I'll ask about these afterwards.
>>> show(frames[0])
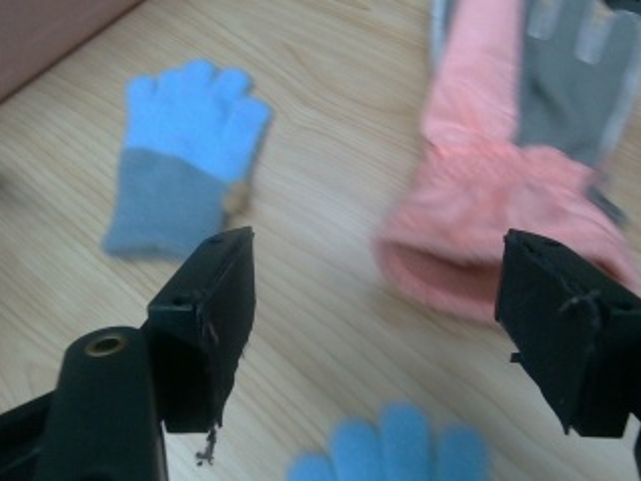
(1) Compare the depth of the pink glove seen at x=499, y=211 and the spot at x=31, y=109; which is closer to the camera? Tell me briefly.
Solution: Closer: the pink glove seen at x=499, y=211
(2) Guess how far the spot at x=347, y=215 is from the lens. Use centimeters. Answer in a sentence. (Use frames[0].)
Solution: The depth is 21.9 cm.
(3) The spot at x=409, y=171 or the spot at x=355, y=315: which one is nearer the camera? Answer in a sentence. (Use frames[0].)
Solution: Pretty sure it's the spot at x=355, y=315.
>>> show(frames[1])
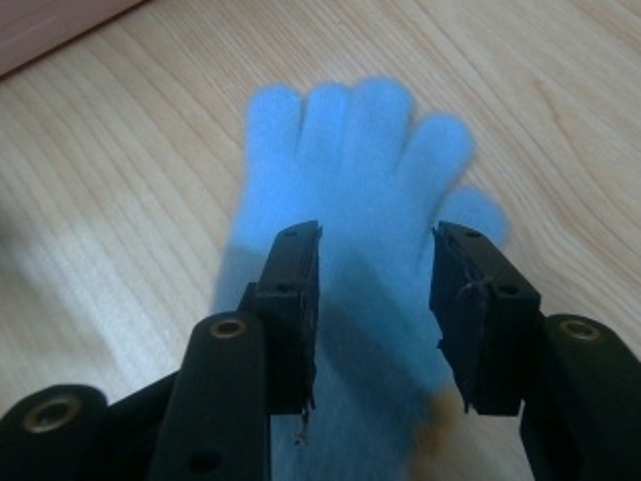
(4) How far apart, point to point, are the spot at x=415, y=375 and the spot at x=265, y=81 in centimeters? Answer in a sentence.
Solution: My estimate is 11.1 cm.
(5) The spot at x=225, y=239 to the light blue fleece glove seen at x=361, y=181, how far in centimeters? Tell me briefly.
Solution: Around 4.6 cm, point to point.
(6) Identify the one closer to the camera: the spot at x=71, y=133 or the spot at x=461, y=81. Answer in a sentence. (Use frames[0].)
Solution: The spot at x=461, y=81 is nearer.
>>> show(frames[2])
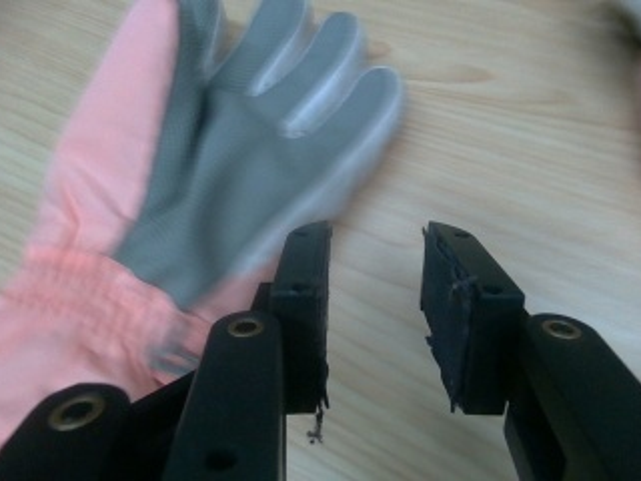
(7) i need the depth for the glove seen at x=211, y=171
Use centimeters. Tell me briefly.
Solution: Roughly 15.2 cm from the viewpoint.
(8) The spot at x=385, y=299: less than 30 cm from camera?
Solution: yep
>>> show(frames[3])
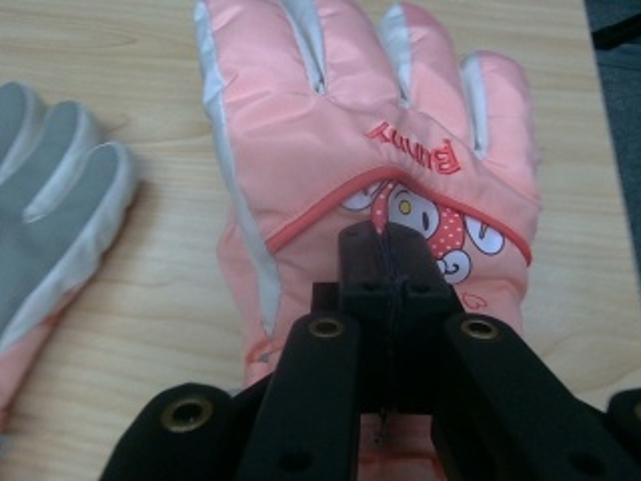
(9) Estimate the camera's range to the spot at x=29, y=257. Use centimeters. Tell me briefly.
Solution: Maybe 18.3 cm.
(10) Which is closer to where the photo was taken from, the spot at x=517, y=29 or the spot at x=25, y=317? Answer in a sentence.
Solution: Pretty sure it's the spot at x=25, y=317.
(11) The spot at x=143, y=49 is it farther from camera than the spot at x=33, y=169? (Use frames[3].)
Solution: yep
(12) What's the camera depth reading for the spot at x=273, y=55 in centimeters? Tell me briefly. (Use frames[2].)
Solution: Close to 18.1 cm.
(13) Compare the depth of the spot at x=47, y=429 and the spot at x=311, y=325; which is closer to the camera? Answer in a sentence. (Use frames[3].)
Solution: That would be the spot at x=311, y=325.
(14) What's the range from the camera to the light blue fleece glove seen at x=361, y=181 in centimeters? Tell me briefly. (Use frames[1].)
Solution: Around 13.2 cm.
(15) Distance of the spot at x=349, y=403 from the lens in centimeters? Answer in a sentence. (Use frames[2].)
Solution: It's about 15.0 cm away.
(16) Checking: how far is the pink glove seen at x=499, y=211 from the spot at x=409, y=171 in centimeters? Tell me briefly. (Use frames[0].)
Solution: Close to 7.4 cm.
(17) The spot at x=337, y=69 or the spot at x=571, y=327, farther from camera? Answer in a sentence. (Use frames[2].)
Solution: I'd go with the spot at x=337, y=69.
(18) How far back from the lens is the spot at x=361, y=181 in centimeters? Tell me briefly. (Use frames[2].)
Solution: Approximately 17.0 cm.
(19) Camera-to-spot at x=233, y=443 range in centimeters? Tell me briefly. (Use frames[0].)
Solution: Depth: 17.7 cm.
